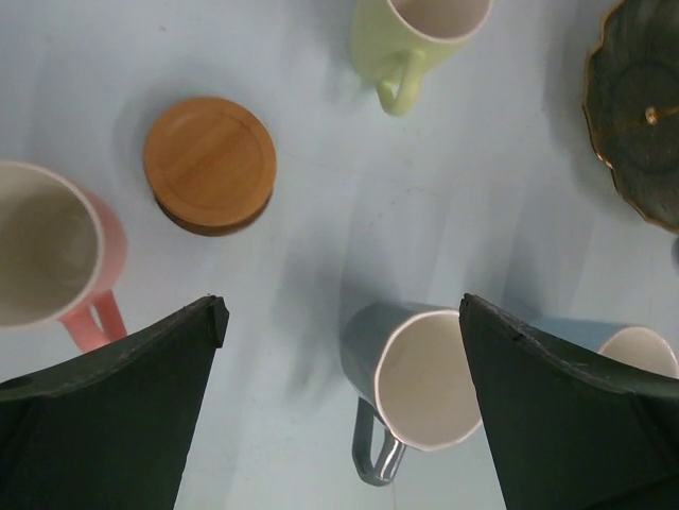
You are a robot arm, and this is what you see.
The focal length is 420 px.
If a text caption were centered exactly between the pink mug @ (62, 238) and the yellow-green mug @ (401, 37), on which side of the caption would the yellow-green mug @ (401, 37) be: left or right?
Right.
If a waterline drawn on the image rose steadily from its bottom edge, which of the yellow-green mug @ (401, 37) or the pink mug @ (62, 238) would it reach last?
The yellow-green mug.
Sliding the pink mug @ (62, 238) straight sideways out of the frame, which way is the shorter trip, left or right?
Left.
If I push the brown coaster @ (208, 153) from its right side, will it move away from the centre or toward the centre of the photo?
Away from the centre.
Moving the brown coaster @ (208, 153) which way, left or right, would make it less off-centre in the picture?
Right.
